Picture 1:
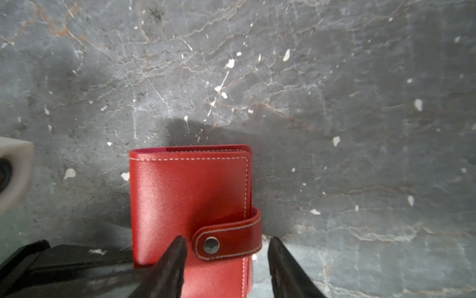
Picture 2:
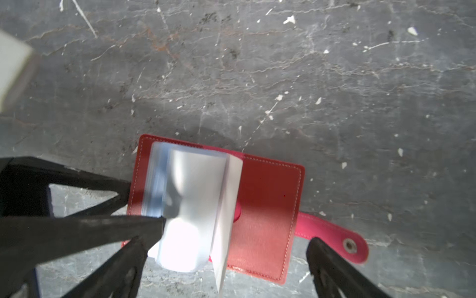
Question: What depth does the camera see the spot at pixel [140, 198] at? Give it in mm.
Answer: about 153 millimetres

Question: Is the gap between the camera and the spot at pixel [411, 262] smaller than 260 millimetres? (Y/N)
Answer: Y

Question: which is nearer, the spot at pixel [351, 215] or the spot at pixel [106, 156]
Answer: the spot at pixel [351, 215]

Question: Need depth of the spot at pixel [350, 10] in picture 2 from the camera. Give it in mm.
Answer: about 160 millimetres

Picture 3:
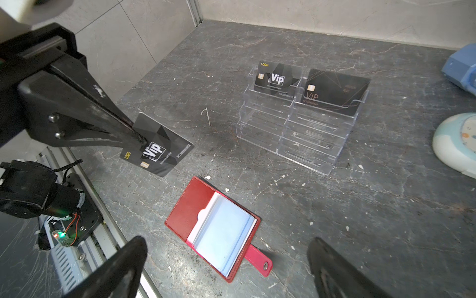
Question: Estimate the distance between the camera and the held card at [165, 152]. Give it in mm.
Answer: about 173 millimetres

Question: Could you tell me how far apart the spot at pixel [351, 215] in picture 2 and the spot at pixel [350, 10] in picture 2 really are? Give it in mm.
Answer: about 184 millimetres

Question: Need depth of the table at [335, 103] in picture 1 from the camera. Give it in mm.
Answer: about 109 millimetres

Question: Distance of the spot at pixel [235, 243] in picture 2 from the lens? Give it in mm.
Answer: about 158 millimetres

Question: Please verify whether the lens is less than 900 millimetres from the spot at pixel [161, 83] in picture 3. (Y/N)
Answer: Y

